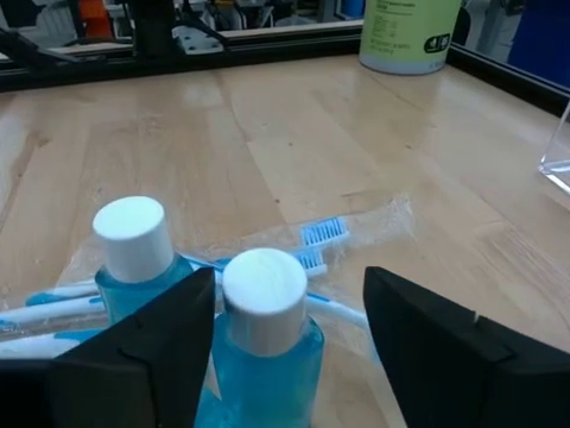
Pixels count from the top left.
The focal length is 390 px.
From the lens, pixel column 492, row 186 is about 0.30 m away.
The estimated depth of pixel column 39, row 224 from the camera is 0.25 m.
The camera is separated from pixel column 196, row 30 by 0.50 m.
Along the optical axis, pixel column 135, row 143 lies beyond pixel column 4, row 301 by 0.14 m.
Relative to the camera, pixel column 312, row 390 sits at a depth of 0.13 m.
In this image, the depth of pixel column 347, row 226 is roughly 0.24 m.
